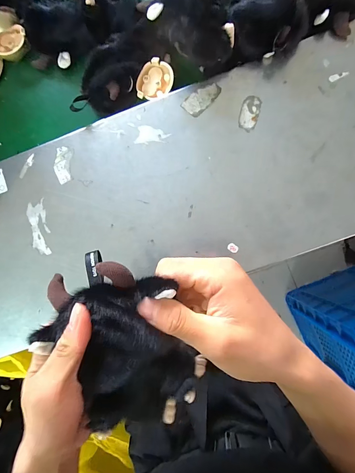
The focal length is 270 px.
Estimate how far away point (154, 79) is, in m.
0.338
